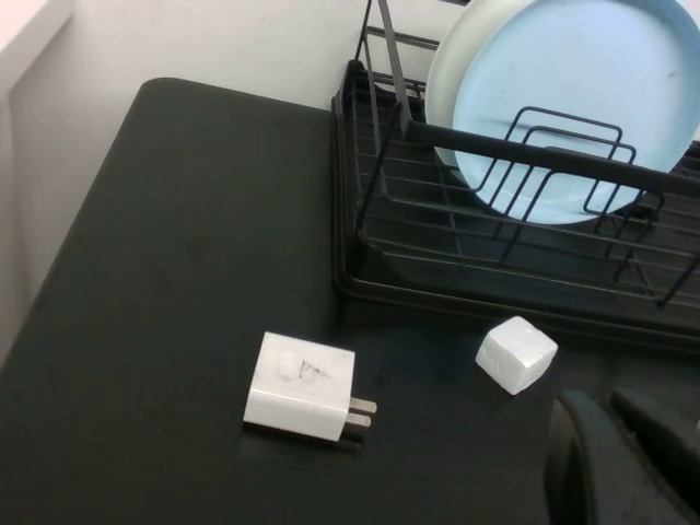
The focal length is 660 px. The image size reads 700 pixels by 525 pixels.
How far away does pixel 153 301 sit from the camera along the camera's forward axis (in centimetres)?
42.8

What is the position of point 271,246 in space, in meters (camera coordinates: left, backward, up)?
(0.057, -0.499, 0.019)

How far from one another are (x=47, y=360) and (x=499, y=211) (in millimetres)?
369

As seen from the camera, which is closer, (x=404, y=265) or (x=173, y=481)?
(x=173, y=481)

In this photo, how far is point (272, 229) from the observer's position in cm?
51.7

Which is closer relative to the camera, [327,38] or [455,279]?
[455,279]

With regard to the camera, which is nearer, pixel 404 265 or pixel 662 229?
pixel 404 265

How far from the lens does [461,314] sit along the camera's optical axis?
0.48 metres

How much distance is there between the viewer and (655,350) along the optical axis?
1.605ft

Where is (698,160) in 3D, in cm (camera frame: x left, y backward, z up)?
(-37.9, -71.8, 12.0)

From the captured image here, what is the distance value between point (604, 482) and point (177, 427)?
1.009ft

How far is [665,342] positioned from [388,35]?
310 mm

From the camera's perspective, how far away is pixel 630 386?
45.5 centimetres

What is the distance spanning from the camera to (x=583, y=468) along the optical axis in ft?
0.30

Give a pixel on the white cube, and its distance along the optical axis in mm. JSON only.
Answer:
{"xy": [516, 352], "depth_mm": 423}

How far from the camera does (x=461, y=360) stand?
0.44 m

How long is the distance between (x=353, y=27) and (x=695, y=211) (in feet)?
1.28

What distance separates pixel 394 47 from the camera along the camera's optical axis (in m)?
0.48
